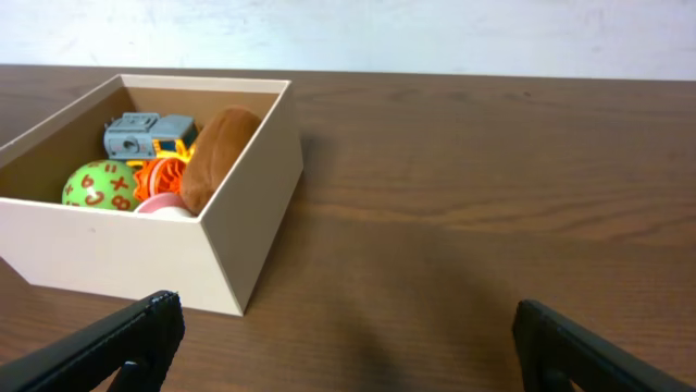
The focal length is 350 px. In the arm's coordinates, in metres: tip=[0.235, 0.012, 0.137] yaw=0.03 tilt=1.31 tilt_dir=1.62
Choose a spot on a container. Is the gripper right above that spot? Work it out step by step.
Container: pixel (129, 256)
Where the gripper would land: below the image
Error right in the image ≈ -0.151 m
Error up in the image ≈ 0.103 m
Image right, in the arm's axes = (cos(yaw), sin(yaw)) = (cos(0.03), sin(0.03)) = (1.000, 0.030)
Image up, in the arm's axes = (-sin(yaw), cos(yaw)) = (-0.030, 1.000)
Move = error right · image right + error up · image up = -0.151 · (1.000, 0.030) + 0.103 · (-0.030, 1.000) = (-0.154, 0.098) m
New position = tip + move = (0.235, 0.012) + (-0.154, 0.098) = (0.081, 0.110) m
Length of the move = √((-0.154)² + 0.098²) = 0.183 m
Lined up (within 0.02 m)? 0.183 ≥ 0.02, so no
